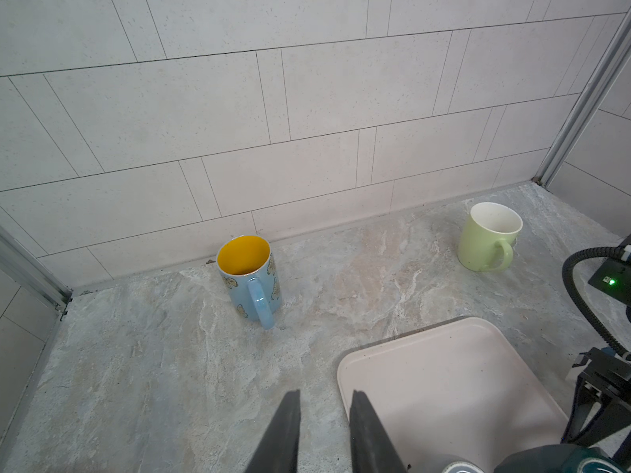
As viewed by the camera, the handle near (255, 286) sits, relative to the gripper fingers, on the left.
To line up with the gripper, the mug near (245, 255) must be moved to the right in this image.
